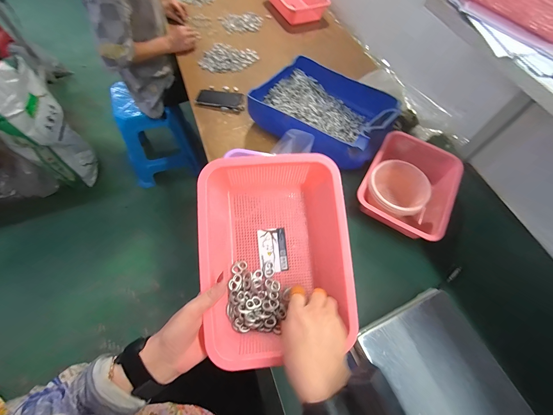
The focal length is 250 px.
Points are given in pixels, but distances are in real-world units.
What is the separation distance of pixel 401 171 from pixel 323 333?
0.541 metres

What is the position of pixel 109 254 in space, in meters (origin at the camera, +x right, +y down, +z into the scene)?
(-0.971, 0.271, 1.470)

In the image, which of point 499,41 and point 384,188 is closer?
point 499,41

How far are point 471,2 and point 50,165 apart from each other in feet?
5.714

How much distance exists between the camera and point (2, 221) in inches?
54.27

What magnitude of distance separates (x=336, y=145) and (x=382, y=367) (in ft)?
1.640

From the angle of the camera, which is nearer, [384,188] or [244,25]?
[384,188]

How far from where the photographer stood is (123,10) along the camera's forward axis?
0.786 m

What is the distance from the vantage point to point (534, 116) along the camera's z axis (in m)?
0.641

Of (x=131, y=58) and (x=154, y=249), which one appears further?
(x=154, y=249)

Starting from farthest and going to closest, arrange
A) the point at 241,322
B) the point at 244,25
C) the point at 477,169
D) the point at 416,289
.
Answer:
the point at 244,25, the point at 477,169, the point at 416,289, the point at 241,322

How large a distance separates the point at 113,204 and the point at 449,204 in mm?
1640

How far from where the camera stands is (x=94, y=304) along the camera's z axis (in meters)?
1.375

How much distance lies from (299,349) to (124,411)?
0.675 feet

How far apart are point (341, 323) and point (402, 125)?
0.757m

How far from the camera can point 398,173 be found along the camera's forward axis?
0.684 m

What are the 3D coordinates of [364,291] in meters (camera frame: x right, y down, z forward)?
(0.206, 0.195, 0.589)

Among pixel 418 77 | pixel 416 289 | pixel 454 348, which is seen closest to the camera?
pixel 454 348

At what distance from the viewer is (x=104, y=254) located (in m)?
1.471

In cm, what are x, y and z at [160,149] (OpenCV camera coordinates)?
(-81.3, -40.9, 176.9)

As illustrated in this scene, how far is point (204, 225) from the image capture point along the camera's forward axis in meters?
0.334

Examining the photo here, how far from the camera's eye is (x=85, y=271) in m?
1.440

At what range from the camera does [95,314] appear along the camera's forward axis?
134.5cm
